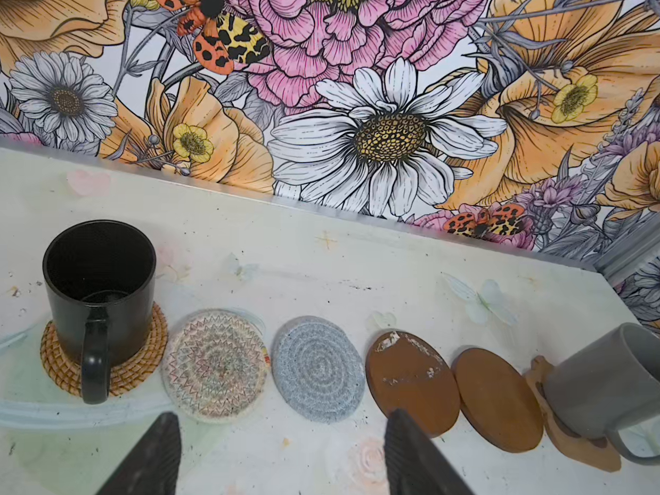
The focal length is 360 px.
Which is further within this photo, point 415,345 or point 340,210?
point 340,210

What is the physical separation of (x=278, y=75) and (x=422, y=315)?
35.5cm

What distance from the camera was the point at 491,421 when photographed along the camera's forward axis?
43.2 centimetres

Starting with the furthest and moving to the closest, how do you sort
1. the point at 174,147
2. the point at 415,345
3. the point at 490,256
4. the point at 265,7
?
the point at 490,256, the point at 174,147, the point at 415,345, the point at 265,7

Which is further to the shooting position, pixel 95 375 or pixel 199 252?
pixel 199 252

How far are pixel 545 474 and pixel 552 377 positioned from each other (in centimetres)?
10.9

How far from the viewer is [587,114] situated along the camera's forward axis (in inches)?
22.22

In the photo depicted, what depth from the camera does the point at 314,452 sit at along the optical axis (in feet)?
1.126

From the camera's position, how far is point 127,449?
11.10 inches

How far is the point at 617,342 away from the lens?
1.404 feet

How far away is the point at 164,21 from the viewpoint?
0.387 metres

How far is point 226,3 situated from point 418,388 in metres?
0.459

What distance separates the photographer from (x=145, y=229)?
0.422 metres

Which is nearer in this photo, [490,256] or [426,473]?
[426,473]

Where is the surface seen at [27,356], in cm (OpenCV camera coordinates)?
(-26.7, 9.0, 29.0)

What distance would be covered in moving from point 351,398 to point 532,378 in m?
0.267

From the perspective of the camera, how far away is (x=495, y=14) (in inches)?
17.54

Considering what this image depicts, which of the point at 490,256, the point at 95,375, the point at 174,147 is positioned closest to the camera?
the point at 95,375

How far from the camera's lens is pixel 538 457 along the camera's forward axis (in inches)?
17.36

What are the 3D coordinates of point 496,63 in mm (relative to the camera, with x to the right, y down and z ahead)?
(212, -226, 488)

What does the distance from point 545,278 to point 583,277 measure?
0.107 meters

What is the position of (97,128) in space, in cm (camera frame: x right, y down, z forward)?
(-32.9, -15.8, 46.3)

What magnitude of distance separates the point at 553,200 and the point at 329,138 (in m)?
0.426
